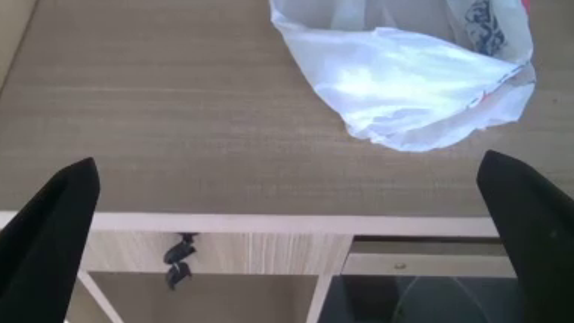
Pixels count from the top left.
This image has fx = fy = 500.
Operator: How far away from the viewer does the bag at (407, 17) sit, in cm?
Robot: 54.0 cm.
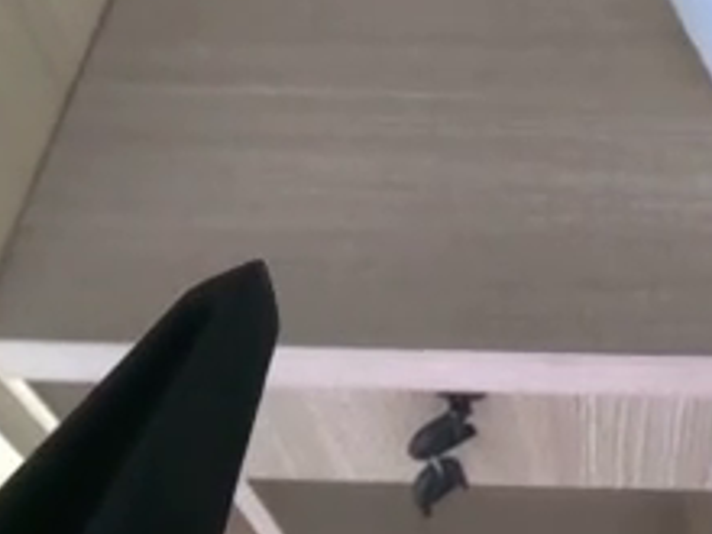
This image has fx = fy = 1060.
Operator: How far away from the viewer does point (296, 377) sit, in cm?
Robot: 42.3 cm.
